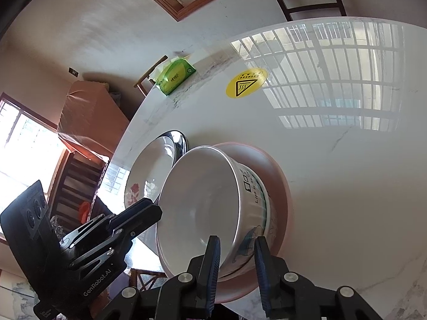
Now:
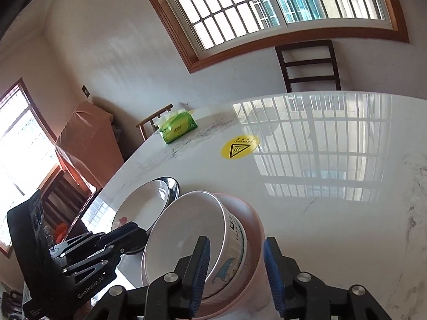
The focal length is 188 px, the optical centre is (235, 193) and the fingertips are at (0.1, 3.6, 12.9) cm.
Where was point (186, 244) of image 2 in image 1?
[198, 212]
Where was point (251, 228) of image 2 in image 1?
[271, 179]
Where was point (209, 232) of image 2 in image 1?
[223, 194]
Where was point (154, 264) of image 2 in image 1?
[171, 238]
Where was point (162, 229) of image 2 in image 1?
[171, 197]
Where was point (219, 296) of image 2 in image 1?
[246, 269]
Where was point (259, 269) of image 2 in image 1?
[290, 225]
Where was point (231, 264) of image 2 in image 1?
[253, 235]
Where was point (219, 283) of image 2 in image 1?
[242, 259]
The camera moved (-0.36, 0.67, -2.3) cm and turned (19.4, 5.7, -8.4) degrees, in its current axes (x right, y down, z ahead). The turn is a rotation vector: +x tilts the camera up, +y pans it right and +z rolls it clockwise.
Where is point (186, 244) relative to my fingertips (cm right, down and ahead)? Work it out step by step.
Match in image 1: (198, 212)
Lens distortion: too large to triangulate
Depth ≈ 21.3 cm
Right of the camera ≈ -5.8 cm
Down from the camera ≈ 6.1 cm
From the fingertips = (right, down, depth) − fingertips = (-5.8, 6.1, 21.3) − (0.1, 3.6, 12.9) = (-5.9, 2.5, 8.4) cm
If I closed now, would that point be between the fingertips? no
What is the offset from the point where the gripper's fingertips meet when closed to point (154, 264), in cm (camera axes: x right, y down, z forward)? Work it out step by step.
Match in image 1: (171, 238)
Lens distortion: too large to triangulate
Depth ≈ 18.7 cm
Right of the camera ≈ -9.1 cm
Down from the camera ≈ 7.9 cm
From the fingertips = (right, down, depth) − fingertips = (-9.1, 7.9, 18.7) − (0.1, 3.6, 12.9) = (-9.2, 4.3, 5.8) cm
If I closed now, would that point be between the fingertips? no
